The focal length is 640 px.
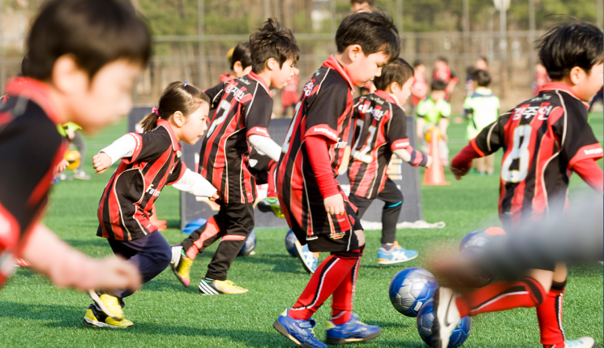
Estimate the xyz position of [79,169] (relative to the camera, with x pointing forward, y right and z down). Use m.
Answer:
(12.66, -4.41, -0.10)

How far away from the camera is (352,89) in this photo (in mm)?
3457

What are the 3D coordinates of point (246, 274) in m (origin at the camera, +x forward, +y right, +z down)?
(5.42, -0.48, 0.85)

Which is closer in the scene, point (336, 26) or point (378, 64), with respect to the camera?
point (378, 64)

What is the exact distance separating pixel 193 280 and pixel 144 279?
1355mm

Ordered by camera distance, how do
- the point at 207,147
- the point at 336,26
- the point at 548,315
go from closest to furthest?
the point at 548,315
the point at 207,147
the point at 336,26

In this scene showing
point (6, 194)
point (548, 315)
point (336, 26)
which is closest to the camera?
point (6, 194)

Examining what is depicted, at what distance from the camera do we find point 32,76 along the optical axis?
5.42 ft

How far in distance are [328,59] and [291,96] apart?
21.8m

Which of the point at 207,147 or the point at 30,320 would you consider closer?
the point at 30,320

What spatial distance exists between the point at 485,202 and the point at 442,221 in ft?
5.63

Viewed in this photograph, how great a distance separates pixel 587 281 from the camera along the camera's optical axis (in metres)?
4.81

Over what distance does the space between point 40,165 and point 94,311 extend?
253 centimetres

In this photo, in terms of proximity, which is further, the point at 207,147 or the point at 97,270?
the point at 207,147

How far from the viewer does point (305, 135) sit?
3340 mm

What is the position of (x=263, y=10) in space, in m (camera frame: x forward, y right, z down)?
(30.08, -1.80, -7.69)

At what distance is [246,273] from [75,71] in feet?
13.1

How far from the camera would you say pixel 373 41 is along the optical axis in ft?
11.3

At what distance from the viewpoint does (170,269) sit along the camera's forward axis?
5.76m

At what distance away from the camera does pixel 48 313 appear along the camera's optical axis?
423 cm

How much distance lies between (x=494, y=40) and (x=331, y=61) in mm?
26969

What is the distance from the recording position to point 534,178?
10.3ft

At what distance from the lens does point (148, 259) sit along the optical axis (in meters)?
3.90
